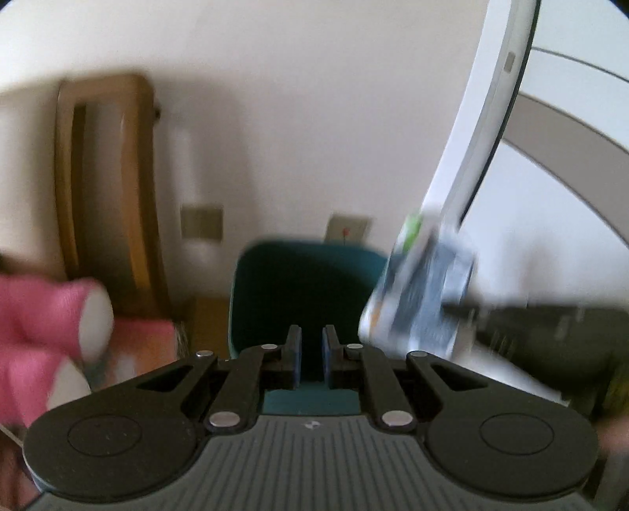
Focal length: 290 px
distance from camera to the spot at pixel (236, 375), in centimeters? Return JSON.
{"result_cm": 7.8}
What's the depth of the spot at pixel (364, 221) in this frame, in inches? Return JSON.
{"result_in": 22.6}
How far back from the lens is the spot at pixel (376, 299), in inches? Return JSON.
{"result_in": 8.4}
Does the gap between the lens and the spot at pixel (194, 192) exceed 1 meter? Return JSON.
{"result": false}
